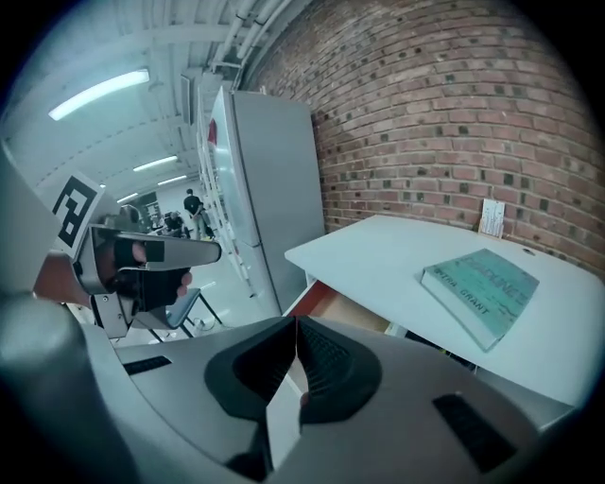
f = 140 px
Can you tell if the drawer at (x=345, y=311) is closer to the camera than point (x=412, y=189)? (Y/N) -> Y.
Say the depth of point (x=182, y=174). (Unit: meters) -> The camera is 3.738 m from point (x=182, y=174).
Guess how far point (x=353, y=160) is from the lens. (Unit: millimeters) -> About 717 mm.
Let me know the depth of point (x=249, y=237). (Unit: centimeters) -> It's about 72.8 cm away.
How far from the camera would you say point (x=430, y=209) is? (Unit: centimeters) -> Looks like 49.7 cm.
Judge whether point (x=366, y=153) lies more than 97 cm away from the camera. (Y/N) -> N.
